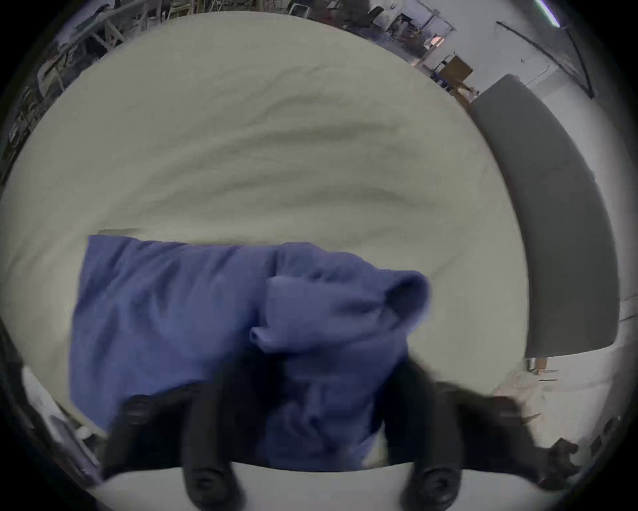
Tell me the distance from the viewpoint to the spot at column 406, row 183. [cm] Around 21.9 centimeters.
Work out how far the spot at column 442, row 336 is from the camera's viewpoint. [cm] The depth is 19.5 centimeters.
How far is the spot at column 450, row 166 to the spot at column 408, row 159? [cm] Straight line: 14.9 centimeters.
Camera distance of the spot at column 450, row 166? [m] Its depth is about 0.296 meters.
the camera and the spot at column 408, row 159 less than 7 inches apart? No
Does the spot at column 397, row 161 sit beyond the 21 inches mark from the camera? No
